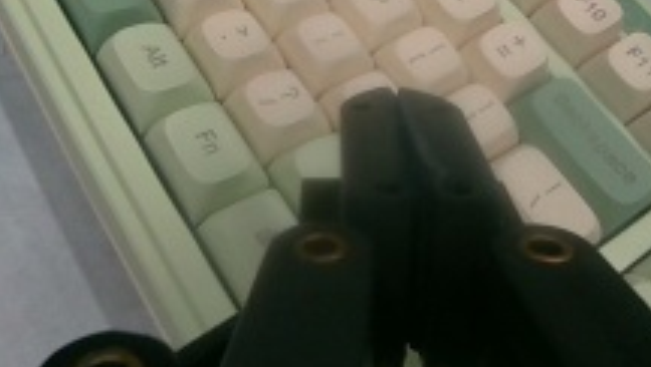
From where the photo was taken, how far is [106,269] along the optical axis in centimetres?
14.5

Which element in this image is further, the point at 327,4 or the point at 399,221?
the point at 327,4

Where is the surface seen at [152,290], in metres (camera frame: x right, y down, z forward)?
(-0.033, 0.020, 0.129)

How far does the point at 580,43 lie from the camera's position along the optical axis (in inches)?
6.29

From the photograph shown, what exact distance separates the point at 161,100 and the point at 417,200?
7.3cm

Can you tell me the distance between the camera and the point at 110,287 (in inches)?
5.64

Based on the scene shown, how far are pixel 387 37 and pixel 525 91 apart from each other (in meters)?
0.036

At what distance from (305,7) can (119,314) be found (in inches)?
3.15

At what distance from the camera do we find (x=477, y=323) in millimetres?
78

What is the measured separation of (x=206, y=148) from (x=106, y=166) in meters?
0.021

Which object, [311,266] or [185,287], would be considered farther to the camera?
[185,287]

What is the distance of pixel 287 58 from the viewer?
0.150 meters

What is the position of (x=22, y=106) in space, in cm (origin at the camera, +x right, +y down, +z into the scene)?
(-7.3, -1.9, 15.8)

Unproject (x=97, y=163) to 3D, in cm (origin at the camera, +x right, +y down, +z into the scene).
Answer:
(-4.6, -0.4, 13.5)

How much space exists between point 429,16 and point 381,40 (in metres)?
0.015

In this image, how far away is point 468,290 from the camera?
79 millimetres

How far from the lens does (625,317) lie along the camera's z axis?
2.40 inches

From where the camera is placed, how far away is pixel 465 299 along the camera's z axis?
7.9 centimetres

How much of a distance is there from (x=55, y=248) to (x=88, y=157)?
0.024m

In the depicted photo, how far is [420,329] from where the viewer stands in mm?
82

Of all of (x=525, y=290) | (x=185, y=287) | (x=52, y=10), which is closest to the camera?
(x=525, y=290)

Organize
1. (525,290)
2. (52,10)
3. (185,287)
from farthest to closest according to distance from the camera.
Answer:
1. (52,10)
2. (185,287)
3. (525,290)

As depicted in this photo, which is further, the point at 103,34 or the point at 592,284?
the point at 103,34
